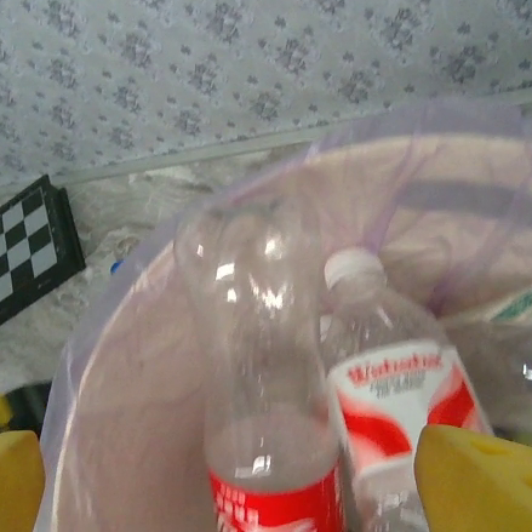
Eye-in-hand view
### Would the red label at [286, 519] have to shift left in the image to move horizontally toward the red-and-white label at [399, 388]?
no

### Would it be false to say the red label at [286, 519] is to the left of the red-and-white label at [399, 388] from the camera's view?
no

